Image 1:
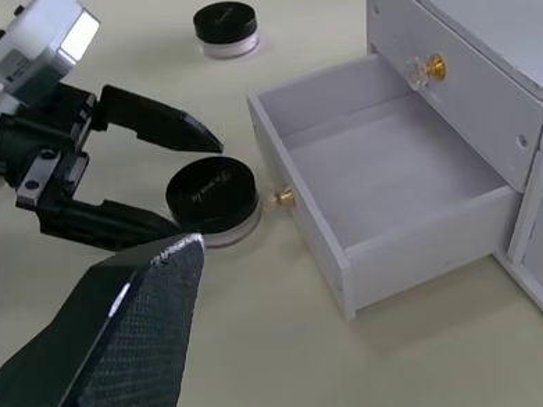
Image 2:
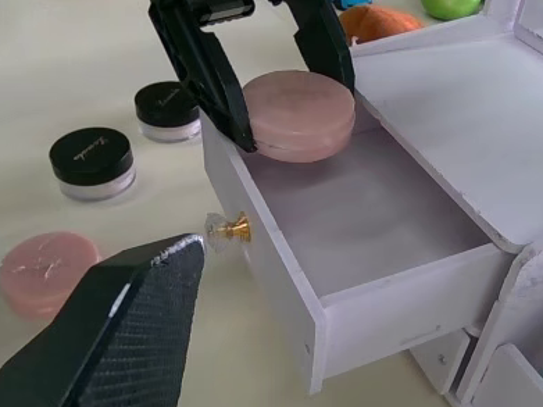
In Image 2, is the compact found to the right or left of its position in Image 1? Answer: left
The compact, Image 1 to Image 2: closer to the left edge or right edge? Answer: left edge
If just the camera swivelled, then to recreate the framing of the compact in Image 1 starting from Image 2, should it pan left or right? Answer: left
